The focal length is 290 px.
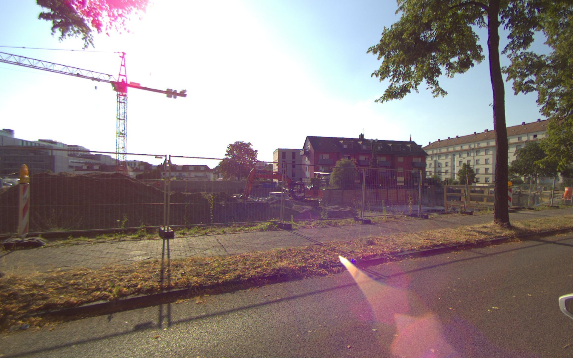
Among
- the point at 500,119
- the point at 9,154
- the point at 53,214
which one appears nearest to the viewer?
the point at 9,154

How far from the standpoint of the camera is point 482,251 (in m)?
6.79

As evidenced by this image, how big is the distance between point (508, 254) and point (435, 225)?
3.43 meters

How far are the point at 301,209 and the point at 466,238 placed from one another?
16.5 metres

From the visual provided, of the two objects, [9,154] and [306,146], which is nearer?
[9,154]

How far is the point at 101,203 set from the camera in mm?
14000

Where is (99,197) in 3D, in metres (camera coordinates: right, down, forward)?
(-9.13, 0.75, 14.18)

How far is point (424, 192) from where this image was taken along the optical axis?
69.2 metres

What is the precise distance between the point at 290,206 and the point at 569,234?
16840mm

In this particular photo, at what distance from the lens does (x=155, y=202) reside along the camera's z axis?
53.1 feet

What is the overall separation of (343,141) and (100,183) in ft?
221

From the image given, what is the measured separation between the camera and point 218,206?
18454 millimetres

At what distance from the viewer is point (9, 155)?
6.04m

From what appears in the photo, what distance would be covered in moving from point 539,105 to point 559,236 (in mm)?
14006

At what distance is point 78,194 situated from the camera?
45.2 feet

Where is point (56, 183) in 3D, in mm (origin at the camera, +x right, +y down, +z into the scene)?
(-10915, 93, 13791)

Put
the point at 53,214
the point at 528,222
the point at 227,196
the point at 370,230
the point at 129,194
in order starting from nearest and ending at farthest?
1. the point at 370,230
2. the point at 528,222
3. the point at 53,214
4. the point at 129,194
5. the point at 227,196

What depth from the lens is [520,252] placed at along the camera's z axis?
659 centimetres

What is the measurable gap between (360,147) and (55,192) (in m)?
71.9

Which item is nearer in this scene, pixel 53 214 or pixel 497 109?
pixel 497 109

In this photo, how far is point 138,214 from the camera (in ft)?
48.0

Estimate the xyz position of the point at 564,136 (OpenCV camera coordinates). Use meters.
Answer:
(15.57, -2.43, 16.59)

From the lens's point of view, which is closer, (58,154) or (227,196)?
(58,154)
